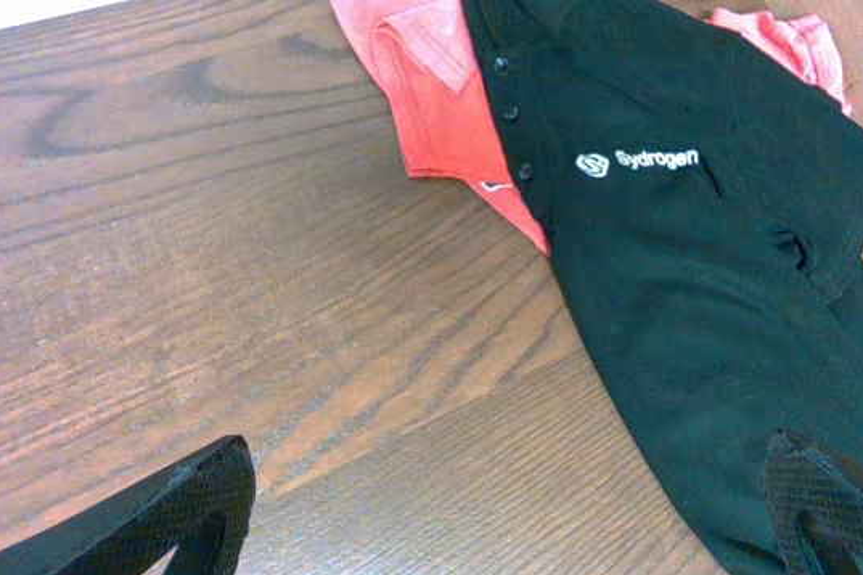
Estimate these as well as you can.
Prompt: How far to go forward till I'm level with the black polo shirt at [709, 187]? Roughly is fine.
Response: 11 inches

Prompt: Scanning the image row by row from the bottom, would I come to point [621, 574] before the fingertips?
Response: yes

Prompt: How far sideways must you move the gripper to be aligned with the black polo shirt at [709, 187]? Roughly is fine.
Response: 5 inches to the right

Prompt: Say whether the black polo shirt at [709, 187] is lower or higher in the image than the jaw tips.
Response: higher

